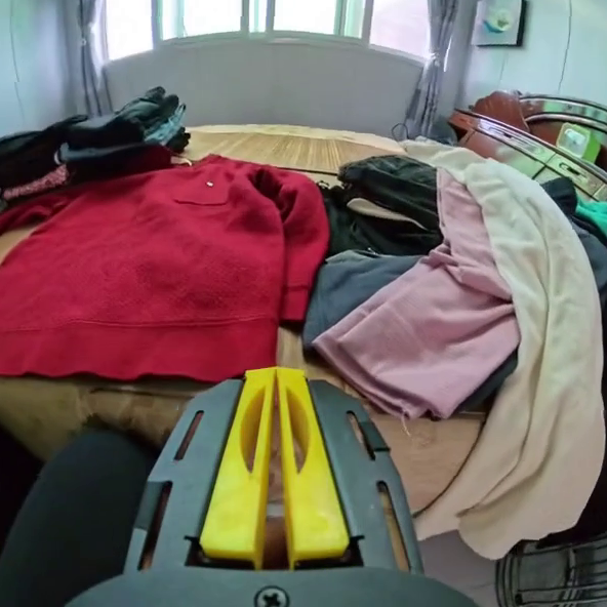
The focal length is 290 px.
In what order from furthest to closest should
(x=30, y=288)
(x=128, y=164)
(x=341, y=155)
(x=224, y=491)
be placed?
1. (x=341, y=155)
2. (x=128, y=164)
3. (x=30, y=288)
4. (x=224, y=491)

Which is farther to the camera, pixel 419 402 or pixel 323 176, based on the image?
pixel 323 176

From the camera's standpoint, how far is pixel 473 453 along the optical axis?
283 mm

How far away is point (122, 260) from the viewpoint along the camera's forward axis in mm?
445

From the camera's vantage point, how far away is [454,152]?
721 mm

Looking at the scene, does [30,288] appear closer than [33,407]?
No

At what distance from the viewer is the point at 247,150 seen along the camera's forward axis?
110.5cm

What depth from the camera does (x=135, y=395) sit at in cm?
26.7

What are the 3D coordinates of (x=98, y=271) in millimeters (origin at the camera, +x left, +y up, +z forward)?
(344, 76, 422)

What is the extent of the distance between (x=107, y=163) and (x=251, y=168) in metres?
0.56

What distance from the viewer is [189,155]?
1044 mm

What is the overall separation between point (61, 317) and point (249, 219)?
0.36 meters

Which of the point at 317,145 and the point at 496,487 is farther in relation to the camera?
the point at 317,145

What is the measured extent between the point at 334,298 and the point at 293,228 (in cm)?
19.1

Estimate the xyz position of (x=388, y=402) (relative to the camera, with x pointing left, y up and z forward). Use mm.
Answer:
(-88, -97, 273)

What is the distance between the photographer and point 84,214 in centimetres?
59.0

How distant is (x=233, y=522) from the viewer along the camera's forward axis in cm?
5.2

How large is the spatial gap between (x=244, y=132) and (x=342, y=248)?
1.33m

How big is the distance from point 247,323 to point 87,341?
0.693 ft

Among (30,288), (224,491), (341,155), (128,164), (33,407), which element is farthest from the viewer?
(341,155)

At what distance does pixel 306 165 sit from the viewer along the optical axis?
0.97 meters

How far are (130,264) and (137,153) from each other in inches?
24.18

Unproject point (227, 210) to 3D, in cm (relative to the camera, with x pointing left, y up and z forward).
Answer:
(15.3, 19.9, 58.5)
